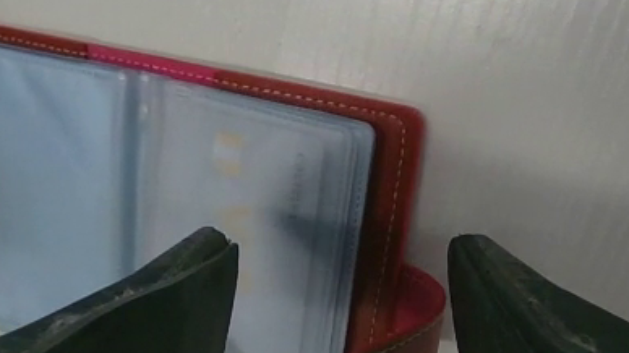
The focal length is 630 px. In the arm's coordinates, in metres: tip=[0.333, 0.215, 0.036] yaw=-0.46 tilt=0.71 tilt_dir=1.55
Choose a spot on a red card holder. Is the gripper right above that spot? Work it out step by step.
Red card holder: at (396, 300)
Going straight down, the gripper lands at: (372, 230)
Offset right in the picture ≈ 0.006 m
Offset up in the picture ≈ -0.019 m
Picture right, in the arm's axes = (cos(yaw), sin(yaw)) = (cos(-0.46), sin(-0.46)) = (0.896, -0.444)
Picture up, in the arm's axes = (-sin(yaw), cos(yaw)) = (0.444, 0.896)
Move = offset right × picture right + offset up × picture up = 0.006 × (0.896, -0.444) + (-0.019) × (0.444, 0.896) = (-0.003, -0.020) m
Target = tip + move = (0.333, 0.215) + (-0.003, -0.020) = (0.330, 0.195) m
Length of the move = √((-0.003)² + (-0.020)²) = 0.02022 m
Lined up (within 0.02 m)? 0.02022 ≥ 0.02, so no
